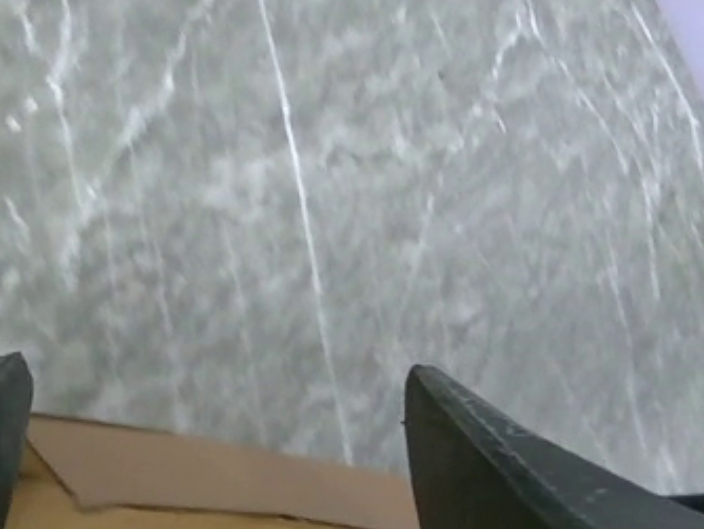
**Question:** How far off is the spot at pixel column 702, row 312 from whoever took this picture in cm?
**Answer:** 56.8 centimeters

**Question:** The spot at pixel column 496, row 401 to the spot at pixel column 450, row 224, how far in cm?
**Answer:** 8.9 centimeters

**Question:** Where along the depth axis is the spot at pixel column 211, row 289, counting from the camera in cm?
**Answer:** 31.2 centimeters

**Question:** hey which is further back, the spot at pixel column 34, row 64 or the spot at pixel column 302, row 89
**Answer:** the spot at pixel column 302, row 89

**Question:** So how far away from us is the spot at pixel column 450, row 224 in this picture in cm?
**Answer:** 41.8 centimeters

**Question:** How far is the spot at pixel column 496, row 401 from where the picture was taken in cm?
**Answer:** 40.5 centimeters

**Question:** What's the spatial distance between the spot at pixel column 702, row 312 and the spot at pixel column 557, row 435 in cm?
**Answer:** 19.4 centimeters

**Question:** How far back from the lens is the spot at pixel column 557, row 435 in cm?
**Answer:** 43.0 centimeters

